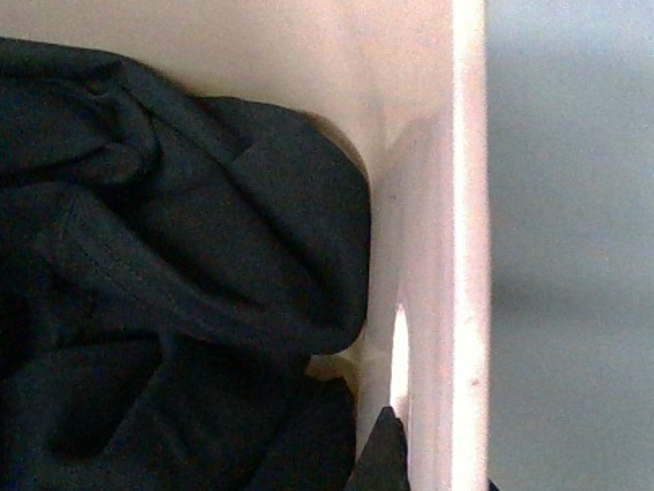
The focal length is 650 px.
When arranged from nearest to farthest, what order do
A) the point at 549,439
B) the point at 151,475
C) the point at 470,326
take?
1. the point at 470,326
2. the point at 151,475
3. the point at 549,439

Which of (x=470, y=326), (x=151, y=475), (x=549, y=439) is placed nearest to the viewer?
(x=470, y=326)

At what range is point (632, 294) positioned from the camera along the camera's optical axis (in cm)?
34.8

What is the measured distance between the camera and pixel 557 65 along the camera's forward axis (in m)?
0.368

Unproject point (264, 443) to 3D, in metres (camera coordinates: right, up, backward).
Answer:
(-0.018, -0.058, -0.186)

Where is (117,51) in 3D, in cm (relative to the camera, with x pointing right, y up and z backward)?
(-6.5, 6.1, -20.5)

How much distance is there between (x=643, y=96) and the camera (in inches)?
14.31

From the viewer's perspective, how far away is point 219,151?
8.24 inches

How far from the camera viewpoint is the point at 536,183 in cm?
35.9

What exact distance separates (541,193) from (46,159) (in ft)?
0.840

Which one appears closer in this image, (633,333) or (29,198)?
(29,198)

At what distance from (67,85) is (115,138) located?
0.078 ft

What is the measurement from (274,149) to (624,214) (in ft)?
0.769

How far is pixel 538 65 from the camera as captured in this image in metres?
0.368

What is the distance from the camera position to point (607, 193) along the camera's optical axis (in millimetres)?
357

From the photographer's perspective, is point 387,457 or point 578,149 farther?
point 578,149

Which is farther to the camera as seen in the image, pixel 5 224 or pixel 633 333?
pixel 633 333

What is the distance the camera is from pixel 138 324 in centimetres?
21.0

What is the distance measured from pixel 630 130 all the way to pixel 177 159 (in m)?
0.267

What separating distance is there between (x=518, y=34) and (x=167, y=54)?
238 mm

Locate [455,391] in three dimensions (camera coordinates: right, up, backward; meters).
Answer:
(0.013, -0.015, -0.064)

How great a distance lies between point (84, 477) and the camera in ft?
0.536

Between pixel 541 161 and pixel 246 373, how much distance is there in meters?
0.236
